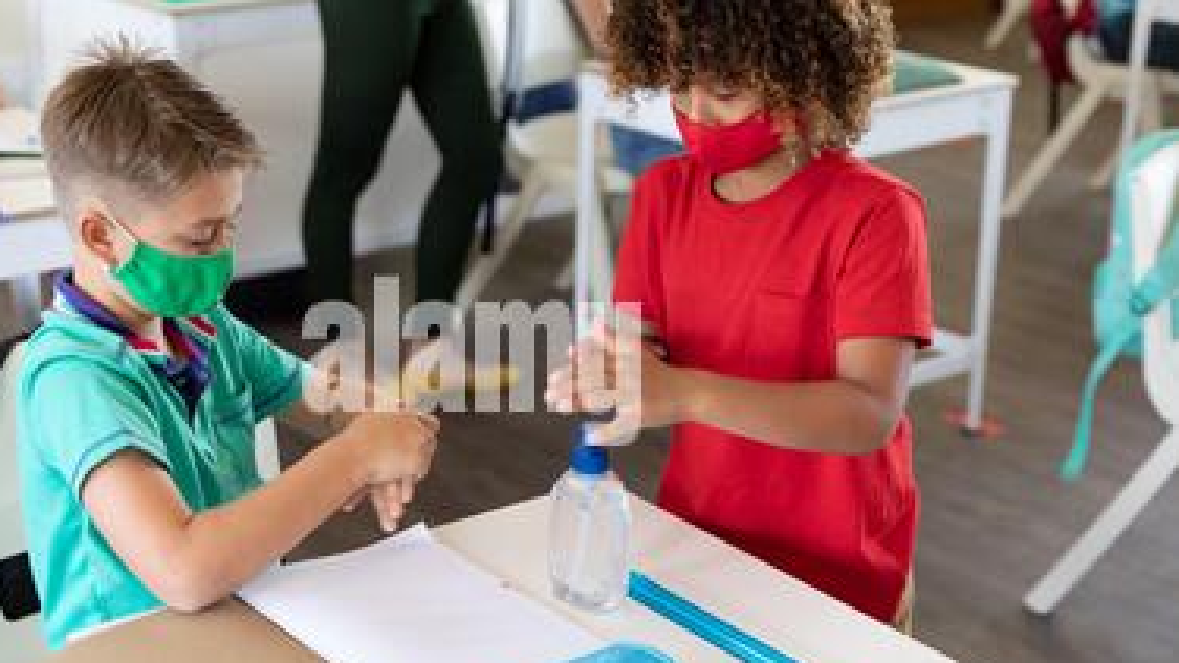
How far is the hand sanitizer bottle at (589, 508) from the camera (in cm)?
157.8
